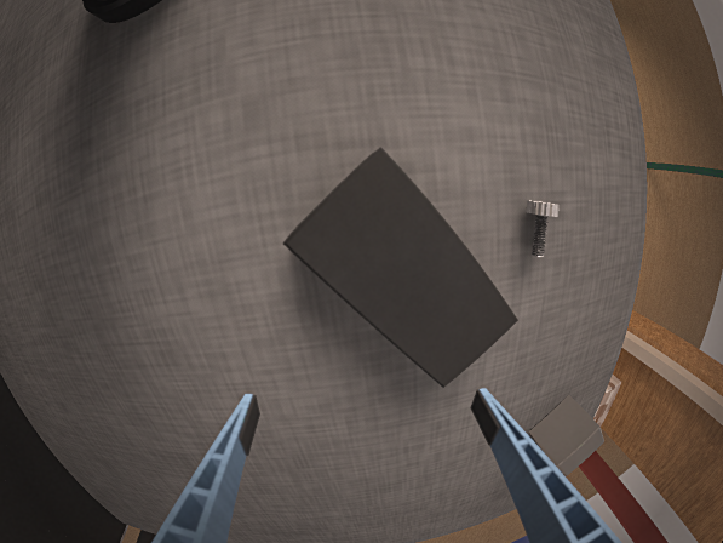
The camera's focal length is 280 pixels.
### Measure the straight-line distance from the block located at (402, 269) to the bolt located at (541, 223).
around 0.091 meters

### What's farther from the viewpoint: the block located at (402, 269) or the bolt located at (541, 223)?
the bolt

### Can you estimate how far the spot at pixel (138, 347) is from the spot at pixel (62, 149)?
around 0.143 meters

### From the camera's point of view, which is nearer: the spot at pixel (652, 251) or the spot at pixel (548, 263)?
the spot at pixel (548, 263)

### Give the depth of the spot at pixel (400, 112) relative to the camera.
around 0.121 meters

### Camera distance of the spot at pixel (307, 342)?
around 0.151 meters

